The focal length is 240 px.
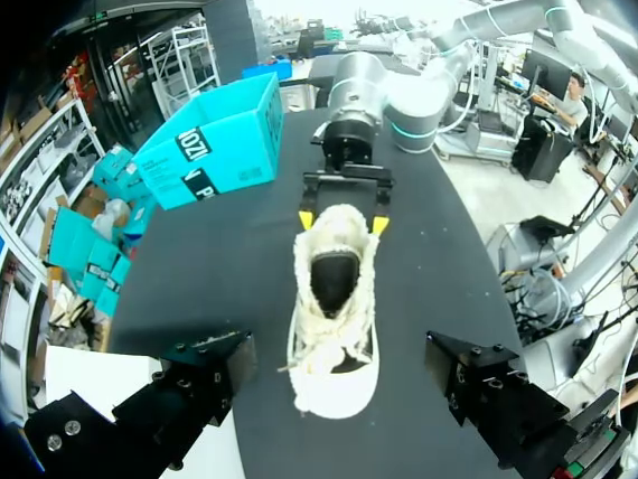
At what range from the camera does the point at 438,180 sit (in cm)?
42.4

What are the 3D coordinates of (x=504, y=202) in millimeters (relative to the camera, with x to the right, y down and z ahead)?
(1376, -309, 1363)

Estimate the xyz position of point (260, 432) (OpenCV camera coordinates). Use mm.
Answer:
(-73, 217, 197)

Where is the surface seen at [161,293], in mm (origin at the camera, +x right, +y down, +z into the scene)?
(-268, 86, 329)

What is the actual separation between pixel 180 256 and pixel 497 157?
2.33 metres

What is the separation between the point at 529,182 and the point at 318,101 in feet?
6.49

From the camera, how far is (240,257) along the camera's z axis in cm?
35.5

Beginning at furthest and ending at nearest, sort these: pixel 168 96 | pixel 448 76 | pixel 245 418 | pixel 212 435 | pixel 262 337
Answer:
pixel 168 96
pixel 448 76
pixel 262 337
pixel 245 418
pixel 212 435

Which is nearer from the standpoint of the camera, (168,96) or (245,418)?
(245,418)

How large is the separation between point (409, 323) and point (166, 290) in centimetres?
37.6

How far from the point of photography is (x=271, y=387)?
0.23 m

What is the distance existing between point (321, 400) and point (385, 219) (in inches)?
9.40

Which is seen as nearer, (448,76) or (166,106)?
(448,76)

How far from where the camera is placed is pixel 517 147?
57.94 inches

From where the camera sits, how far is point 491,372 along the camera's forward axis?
0.179 feet

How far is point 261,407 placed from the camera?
0.711 feet

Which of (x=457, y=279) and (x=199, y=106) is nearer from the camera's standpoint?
(x=457, y=279)

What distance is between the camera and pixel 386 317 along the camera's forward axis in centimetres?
27.2

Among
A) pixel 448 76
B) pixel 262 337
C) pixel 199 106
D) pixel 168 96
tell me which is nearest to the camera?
pixel 262 337

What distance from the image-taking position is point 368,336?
0.669 ft

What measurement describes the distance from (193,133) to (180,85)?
3600 mm

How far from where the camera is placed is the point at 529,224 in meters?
0.75

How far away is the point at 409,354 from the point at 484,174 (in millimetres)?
1963
